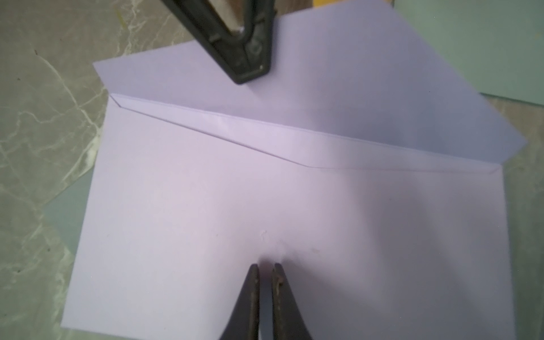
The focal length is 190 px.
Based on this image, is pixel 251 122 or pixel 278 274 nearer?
pixel 278 274

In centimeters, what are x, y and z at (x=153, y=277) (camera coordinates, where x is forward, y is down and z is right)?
(10.1, 5.5, -6.0)

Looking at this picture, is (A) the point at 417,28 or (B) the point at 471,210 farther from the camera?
(A) the point at 417,28

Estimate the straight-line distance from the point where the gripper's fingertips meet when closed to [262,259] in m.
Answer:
0.009

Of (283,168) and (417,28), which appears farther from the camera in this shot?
(417,28)

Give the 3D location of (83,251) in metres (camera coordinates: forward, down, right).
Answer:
(0.103, 0.043, -0.098)

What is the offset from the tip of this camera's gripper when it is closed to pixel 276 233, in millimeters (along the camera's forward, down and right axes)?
(9, -16, 5)

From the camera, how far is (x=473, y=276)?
0.341 ft

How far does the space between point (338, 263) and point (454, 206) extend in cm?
7.3

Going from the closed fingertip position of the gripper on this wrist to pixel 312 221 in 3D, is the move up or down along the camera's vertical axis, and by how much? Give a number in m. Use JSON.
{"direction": "up", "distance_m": 0.022}

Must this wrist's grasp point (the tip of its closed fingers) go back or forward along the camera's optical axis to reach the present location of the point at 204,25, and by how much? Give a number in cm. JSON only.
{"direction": "back", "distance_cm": 2.8}

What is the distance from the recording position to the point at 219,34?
69 millimetres

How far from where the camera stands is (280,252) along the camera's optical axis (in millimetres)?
104

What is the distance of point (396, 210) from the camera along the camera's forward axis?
0.350 feet

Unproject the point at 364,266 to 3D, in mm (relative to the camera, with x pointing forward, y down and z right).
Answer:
(104, 51, 54)

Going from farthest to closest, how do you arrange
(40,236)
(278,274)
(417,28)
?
(417,28) → (40,236) → (278,274)

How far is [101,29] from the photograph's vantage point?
128 millimetres

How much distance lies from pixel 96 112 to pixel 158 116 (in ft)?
0.134

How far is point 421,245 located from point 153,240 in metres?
0.147

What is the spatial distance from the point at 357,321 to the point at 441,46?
16.9 cm

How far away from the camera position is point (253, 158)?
0.110 metres

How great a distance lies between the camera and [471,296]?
10.3 cm

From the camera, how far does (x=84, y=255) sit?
0.335ft

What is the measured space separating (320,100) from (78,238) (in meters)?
0.145

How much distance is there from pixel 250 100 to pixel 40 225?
13.2 centimetres

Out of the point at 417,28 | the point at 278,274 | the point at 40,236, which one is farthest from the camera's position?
the point at 417,28

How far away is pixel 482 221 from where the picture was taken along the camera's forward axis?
10.7cm
